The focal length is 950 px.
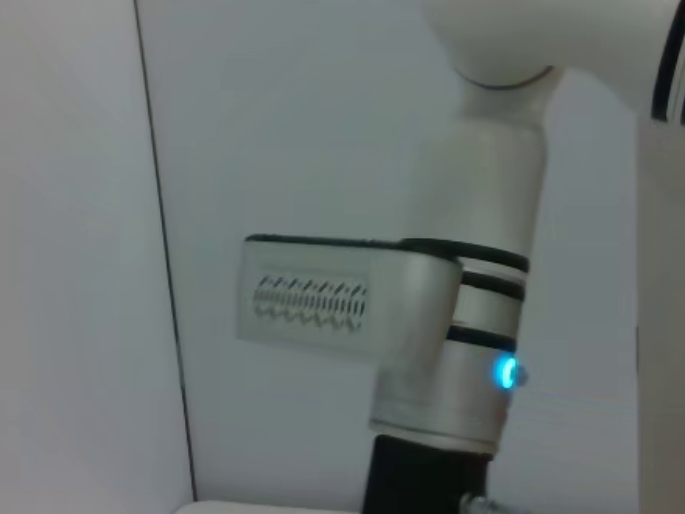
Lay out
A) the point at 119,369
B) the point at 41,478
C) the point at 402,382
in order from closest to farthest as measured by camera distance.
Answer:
the point at 402,382 < the point at 41,478 < the point at 119,369

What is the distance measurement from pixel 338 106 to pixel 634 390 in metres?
0.328

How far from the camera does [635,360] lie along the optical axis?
0.768m

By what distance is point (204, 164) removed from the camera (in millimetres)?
802

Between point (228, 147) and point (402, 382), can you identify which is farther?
point (228, 147)

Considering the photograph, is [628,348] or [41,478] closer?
[41,478]

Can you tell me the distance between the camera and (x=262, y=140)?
785 millimetres

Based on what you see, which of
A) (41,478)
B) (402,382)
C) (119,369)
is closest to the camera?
(402,382)

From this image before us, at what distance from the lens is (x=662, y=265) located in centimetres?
147.9

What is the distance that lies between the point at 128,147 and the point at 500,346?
0.438m

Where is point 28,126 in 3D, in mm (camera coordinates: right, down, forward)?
(-215, -89, 646)

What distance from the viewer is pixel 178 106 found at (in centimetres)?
79.5

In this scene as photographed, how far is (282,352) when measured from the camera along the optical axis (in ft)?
2.715

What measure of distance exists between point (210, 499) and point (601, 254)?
41.7cm

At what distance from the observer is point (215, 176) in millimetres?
802

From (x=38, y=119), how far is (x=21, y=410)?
0.658 feet

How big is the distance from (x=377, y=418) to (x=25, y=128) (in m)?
0.348

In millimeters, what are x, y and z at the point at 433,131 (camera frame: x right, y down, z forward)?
(71, -99, 750)

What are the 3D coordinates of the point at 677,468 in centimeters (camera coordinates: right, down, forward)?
(54.2, 34.2, 156.5)

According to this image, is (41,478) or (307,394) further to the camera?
(307,394)

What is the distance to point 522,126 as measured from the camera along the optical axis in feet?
1.471

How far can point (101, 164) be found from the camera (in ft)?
2.406

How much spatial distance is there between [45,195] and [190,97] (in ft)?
0.579
